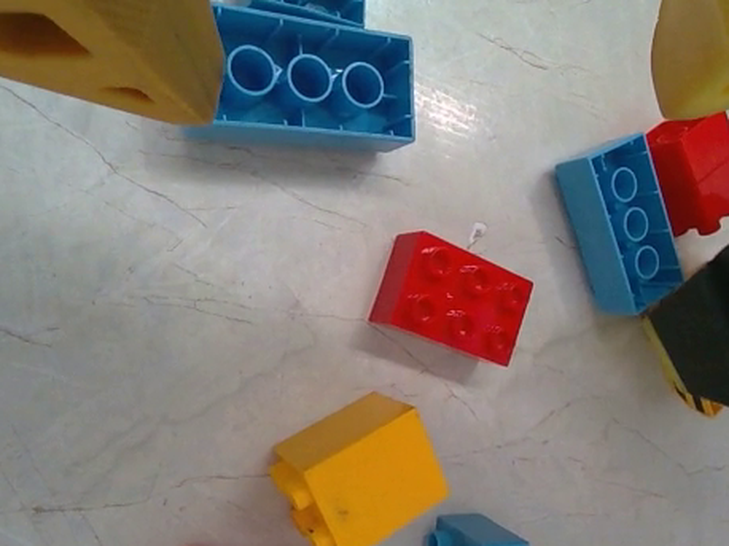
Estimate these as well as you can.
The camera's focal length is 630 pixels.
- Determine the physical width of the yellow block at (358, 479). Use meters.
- around 0.044 meters
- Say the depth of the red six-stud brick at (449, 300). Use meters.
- around 0.205 meters
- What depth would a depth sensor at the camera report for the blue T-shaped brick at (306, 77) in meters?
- around 0.178 meters
